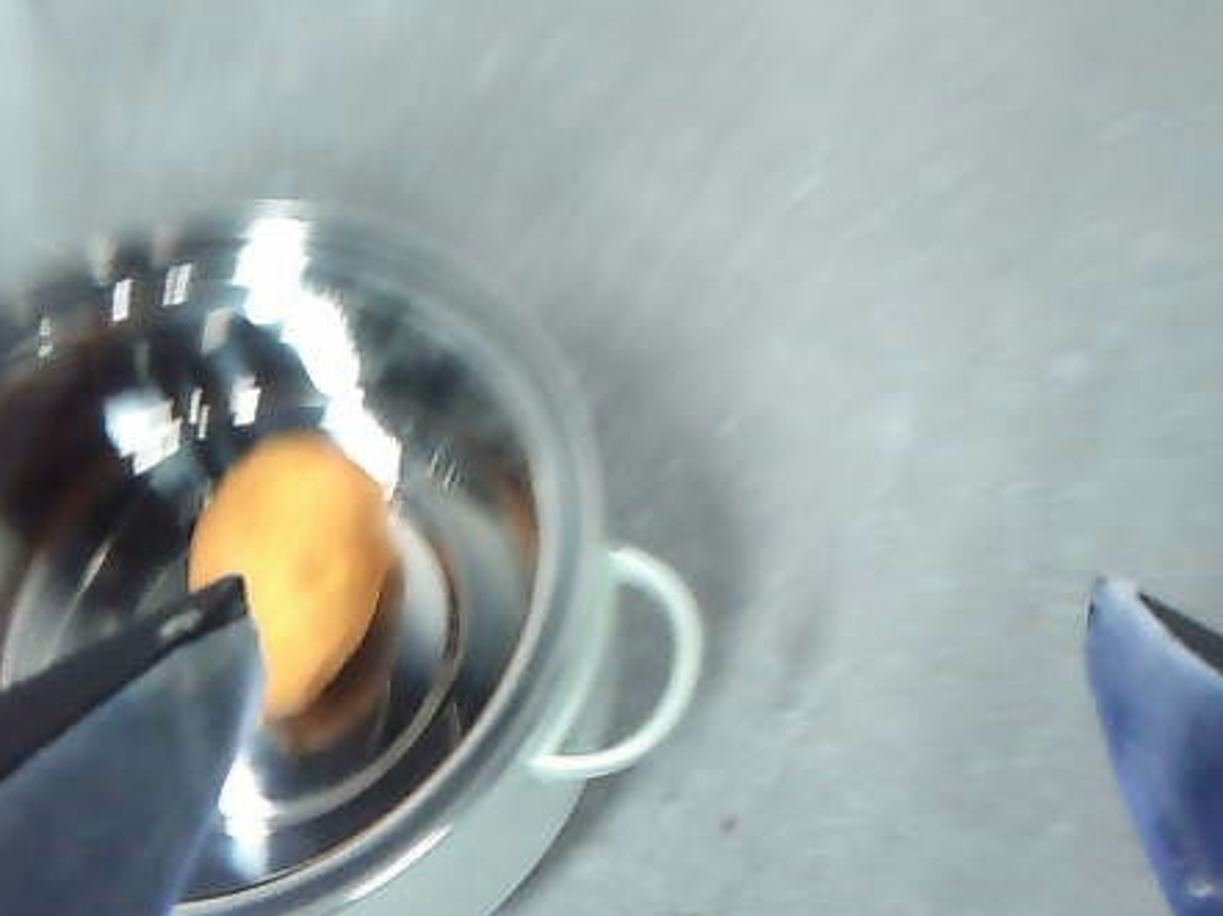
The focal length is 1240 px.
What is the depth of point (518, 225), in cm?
61.3
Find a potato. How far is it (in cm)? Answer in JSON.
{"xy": [291, 565], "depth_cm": 40.3}
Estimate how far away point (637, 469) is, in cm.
54.7
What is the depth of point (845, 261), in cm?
60.4
